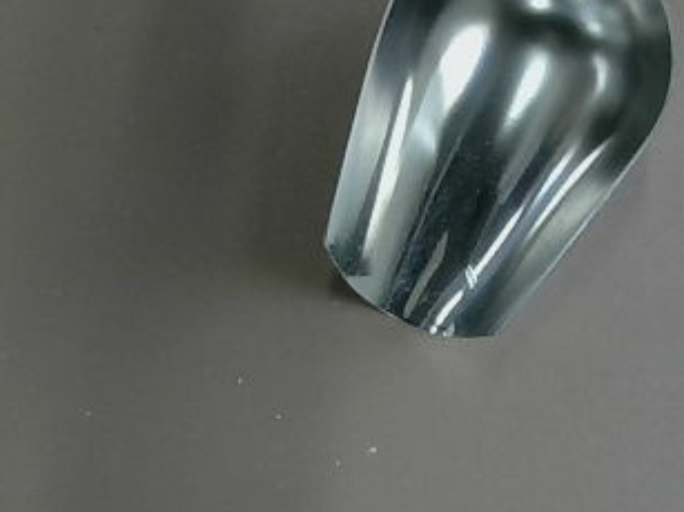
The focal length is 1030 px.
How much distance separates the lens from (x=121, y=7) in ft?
1.27

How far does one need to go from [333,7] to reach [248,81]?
4.1 centimetres

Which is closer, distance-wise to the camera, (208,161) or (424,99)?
(424,99)

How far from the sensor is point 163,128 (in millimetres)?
383

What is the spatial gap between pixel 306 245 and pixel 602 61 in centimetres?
12.4

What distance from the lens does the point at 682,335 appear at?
1.182 ft

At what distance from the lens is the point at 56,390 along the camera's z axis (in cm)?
38.2

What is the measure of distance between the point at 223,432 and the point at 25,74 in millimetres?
148

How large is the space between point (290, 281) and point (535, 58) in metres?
0.12

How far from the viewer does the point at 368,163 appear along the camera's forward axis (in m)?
0.35

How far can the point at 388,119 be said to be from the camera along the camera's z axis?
34.5 centimetres

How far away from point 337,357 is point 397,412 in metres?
0.03

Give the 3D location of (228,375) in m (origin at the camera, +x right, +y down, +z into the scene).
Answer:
(-0.040, 0.042, 0.377)

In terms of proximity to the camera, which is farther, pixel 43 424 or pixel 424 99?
pixel 43 424

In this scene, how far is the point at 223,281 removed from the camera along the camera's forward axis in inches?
14.89

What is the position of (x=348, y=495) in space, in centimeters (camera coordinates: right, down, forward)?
(0.3, 8.5, 37.0)

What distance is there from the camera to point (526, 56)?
1.135 feet

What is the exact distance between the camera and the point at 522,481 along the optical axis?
0.36 metres

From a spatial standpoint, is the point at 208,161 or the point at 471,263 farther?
the point at 208,161

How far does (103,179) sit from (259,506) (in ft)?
0.43

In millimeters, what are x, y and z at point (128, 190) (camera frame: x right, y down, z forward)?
(-76, -24, 383)
